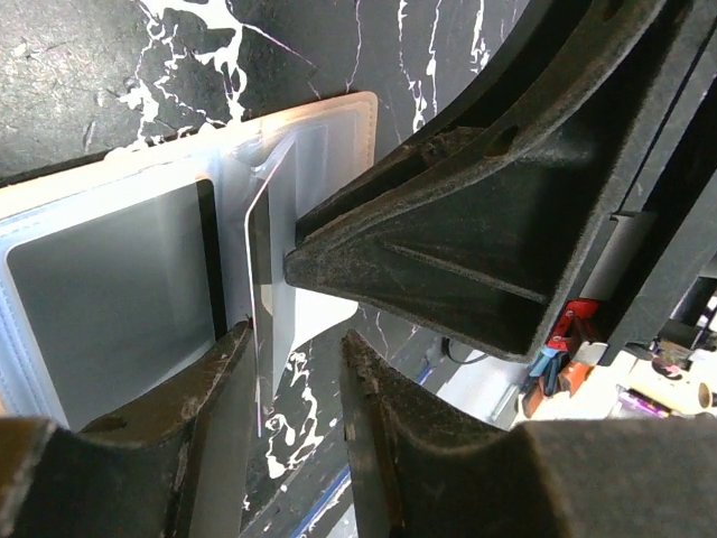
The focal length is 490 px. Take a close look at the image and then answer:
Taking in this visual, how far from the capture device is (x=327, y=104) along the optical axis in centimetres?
16.6

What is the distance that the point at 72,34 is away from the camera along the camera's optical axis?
0.309 feet

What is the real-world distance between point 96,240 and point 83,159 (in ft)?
0.065

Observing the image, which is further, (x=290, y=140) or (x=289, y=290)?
(x=289, y=290)

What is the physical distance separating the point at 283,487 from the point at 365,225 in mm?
193

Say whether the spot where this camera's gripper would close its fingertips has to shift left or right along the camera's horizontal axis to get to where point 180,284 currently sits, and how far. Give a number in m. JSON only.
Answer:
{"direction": "left", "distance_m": 0.034}

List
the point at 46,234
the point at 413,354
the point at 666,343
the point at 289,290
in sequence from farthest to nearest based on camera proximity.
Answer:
the point at 666,343
the point at 413,354
the point at 289,290
the point at 46,234

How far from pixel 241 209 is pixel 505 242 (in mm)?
78

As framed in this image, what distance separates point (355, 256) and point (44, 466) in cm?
11.8

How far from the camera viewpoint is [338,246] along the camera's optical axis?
0.146 meters

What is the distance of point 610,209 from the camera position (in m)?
0.114

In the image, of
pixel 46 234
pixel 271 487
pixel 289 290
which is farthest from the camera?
pixel 271 487

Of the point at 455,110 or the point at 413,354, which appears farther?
the point at 413,354

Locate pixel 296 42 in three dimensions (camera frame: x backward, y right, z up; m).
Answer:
(-0.146, -0.019, 0.069)

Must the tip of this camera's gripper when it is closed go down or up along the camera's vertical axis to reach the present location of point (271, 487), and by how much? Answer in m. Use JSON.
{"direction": "down", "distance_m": 0.099}

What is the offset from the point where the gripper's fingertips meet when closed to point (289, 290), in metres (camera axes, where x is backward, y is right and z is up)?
(-0.037, -0.007, 0.011)

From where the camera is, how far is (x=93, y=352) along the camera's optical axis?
12.4 cm

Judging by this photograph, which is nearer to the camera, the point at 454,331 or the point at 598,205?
the point at 598,205

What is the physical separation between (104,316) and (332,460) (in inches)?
8.80

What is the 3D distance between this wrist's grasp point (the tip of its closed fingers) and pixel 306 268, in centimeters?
2.0

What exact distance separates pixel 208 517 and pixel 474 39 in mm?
233

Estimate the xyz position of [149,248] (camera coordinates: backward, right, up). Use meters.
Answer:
(-0.128, -0.058, 0.006)

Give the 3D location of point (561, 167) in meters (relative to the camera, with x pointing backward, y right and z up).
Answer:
(-0.120, 0.047, 0.024)

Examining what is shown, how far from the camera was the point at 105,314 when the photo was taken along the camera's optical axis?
0.123 metres

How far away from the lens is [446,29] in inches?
8.37

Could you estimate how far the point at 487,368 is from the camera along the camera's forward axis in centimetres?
57.8

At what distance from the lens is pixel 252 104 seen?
0.142 m
